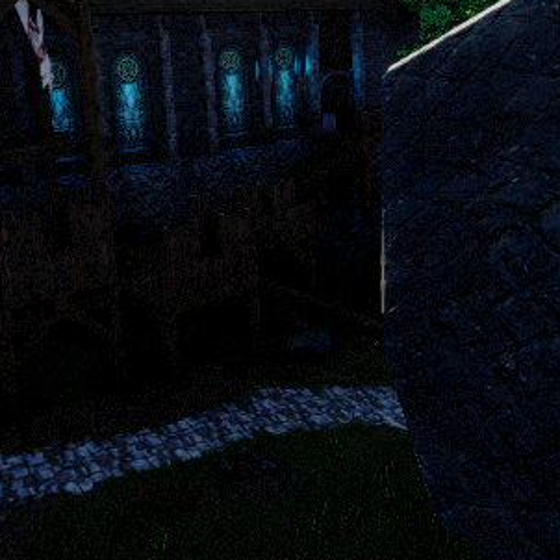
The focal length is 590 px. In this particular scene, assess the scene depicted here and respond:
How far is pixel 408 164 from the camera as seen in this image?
2.27 meters

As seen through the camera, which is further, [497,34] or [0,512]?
[0,512]

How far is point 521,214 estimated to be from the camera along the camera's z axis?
202 cm

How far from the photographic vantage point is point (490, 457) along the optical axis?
2396 millimetres

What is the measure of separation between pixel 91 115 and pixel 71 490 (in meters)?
8.66

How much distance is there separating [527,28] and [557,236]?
63 centimetres

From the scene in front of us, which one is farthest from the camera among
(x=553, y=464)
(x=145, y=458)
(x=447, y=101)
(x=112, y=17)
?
(x=112, y=17)

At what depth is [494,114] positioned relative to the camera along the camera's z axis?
197 cm

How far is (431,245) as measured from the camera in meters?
2.31

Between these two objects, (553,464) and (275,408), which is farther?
(275,408)

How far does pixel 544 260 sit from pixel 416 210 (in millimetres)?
465

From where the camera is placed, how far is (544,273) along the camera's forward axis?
203cm

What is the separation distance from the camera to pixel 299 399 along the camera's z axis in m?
19.0

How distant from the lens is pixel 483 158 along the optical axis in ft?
6.73

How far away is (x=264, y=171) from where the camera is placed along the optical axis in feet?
86.3

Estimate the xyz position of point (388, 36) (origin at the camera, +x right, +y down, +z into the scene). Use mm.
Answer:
(5557, -12666, 30212)

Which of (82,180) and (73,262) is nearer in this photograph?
(73,262)

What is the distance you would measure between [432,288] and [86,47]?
44.5ft

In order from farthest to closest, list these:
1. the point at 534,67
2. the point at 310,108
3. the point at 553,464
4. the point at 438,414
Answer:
the point at 310,108
the point at 438,414
the point at 553,464
the point at 534,67

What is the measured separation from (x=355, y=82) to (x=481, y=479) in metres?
28.9

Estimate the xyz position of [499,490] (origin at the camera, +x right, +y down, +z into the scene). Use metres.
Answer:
(0.73, 0.70, 2.41)

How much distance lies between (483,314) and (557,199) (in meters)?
0.49

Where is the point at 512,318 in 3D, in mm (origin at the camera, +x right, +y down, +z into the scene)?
(738, 96, 2156)
